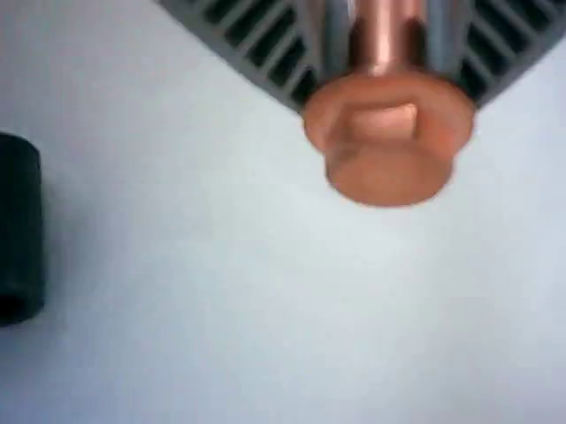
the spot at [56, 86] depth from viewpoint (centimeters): 15.6
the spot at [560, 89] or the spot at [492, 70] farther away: spot at [560, 89]
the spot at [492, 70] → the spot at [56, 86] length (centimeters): 15.1
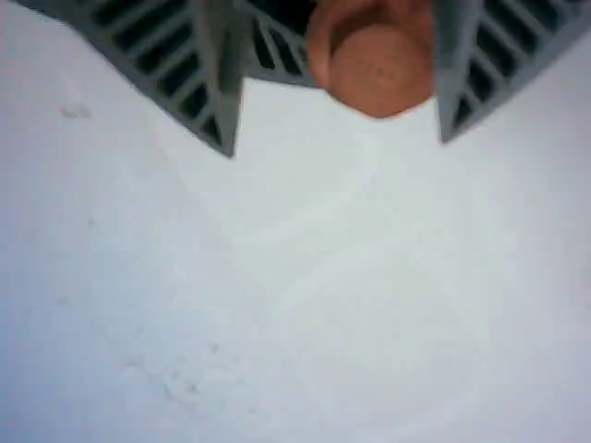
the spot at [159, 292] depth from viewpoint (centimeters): 20.6
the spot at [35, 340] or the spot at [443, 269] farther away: spot at [443, 269]
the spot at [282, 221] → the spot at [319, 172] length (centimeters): 3.6
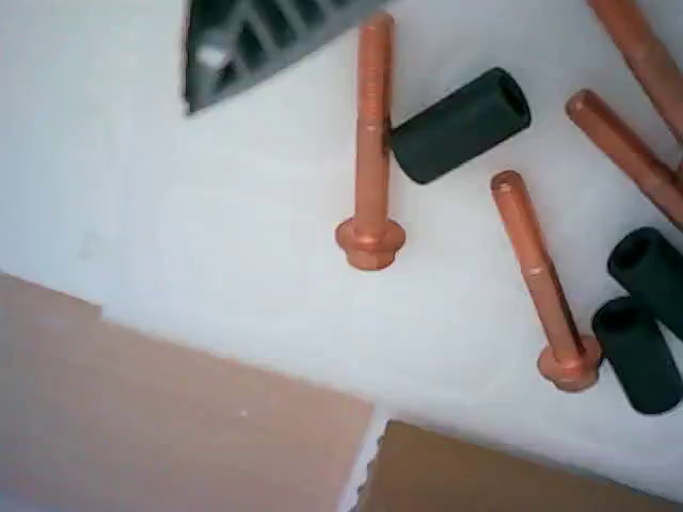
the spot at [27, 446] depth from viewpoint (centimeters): 22.4
